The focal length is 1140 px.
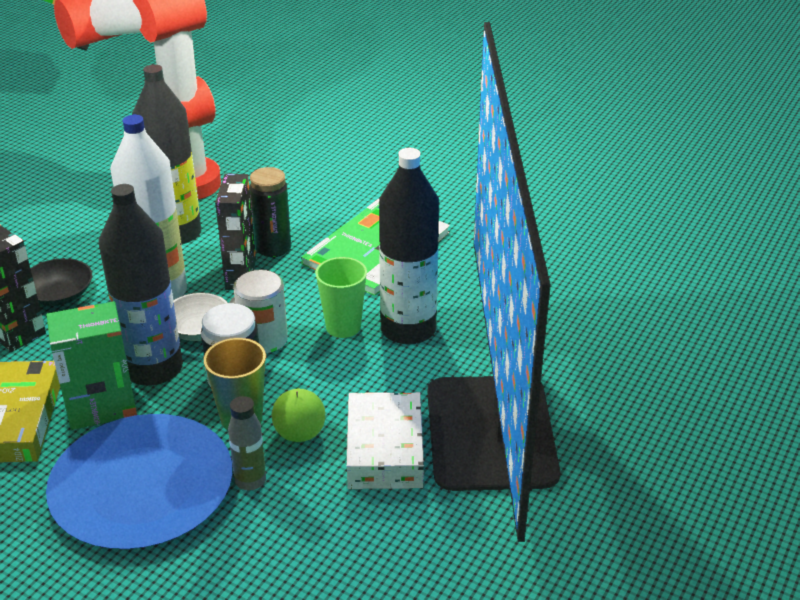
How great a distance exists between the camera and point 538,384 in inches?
45.10

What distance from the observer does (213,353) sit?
61.77 inches

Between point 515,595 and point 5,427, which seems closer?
point 515,595

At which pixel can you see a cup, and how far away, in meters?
(236,363), 1.599 meters

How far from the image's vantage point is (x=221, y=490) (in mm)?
1487

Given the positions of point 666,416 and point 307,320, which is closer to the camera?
point 666,416

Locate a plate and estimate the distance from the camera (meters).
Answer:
(139, 481), 1.517 meters

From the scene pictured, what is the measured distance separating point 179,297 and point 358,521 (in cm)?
52.2

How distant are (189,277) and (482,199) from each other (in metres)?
0.55

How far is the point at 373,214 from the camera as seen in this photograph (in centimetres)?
200.8

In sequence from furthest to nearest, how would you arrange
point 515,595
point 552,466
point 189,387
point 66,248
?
point 66,248 > point 189,387 > point 552,466 > point 515,595

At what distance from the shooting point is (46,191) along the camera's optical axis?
6.881 feet

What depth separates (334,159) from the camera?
218.9cm

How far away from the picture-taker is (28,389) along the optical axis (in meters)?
1.61

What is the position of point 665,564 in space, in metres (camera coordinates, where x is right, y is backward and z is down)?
(0.329, -1.412, 0.328)

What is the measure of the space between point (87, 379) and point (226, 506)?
266mm

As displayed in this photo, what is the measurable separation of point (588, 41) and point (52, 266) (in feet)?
4.44

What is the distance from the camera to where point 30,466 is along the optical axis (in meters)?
1.54

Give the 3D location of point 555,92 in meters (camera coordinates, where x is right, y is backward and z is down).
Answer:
(0.329, -2.408, -0.439)
